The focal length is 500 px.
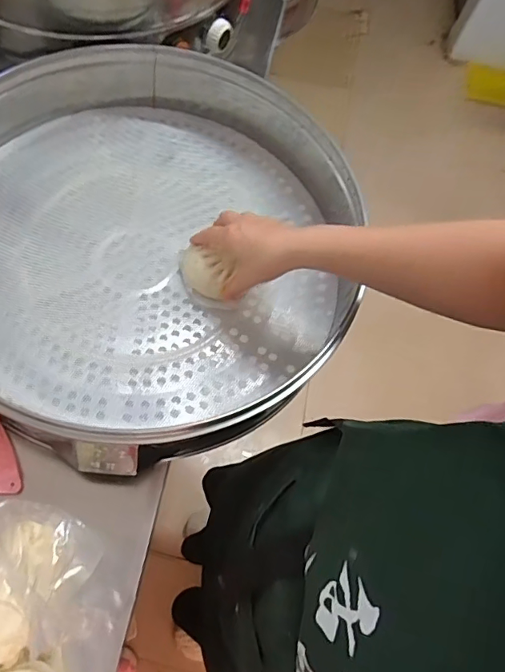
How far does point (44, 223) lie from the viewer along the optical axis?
60.6 cm

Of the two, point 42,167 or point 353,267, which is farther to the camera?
point 42,167

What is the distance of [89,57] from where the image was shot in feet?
2.12

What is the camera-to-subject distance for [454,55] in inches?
91.01

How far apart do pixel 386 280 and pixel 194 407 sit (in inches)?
9.10

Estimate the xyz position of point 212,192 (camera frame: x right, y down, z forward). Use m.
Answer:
(-0.068, -0.190, 0.688)

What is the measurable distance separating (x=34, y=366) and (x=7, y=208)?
0.23 m

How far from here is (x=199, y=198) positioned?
683 mm

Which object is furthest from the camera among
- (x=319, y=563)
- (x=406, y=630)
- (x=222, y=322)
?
(x=222, y=322)

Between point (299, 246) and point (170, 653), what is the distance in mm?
1063

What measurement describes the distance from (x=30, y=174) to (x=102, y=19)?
0.715ft

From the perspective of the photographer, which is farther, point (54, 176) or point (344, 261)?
point (54, 176)

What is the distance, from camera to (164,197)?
0.67 meters

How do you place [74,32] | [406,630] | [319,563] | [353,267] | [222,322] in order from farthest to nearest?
[74,32] > [222,322] > [353,267] > [319,563] > [406,630]

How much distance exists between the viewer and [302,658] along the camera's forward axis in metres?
0.27

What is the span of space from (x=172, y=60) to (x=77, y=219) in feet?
0.82

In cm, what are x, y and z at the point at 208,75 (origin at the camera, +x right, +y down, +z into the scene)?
(-7.3, -34.4, 69.3)

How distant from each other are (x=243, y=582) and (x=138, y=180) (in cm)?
52.0

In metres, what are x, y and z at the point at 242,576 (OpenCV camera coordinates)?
(-0.016, 0.225, 0.445)

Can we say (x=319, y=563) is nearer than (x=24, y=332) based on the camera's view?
Yes

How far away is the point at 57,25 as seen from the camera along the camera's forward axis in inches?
25.60

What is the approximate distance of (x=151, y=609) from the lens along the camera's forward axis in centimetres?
112.5

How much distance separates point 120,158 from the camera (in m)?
0.69
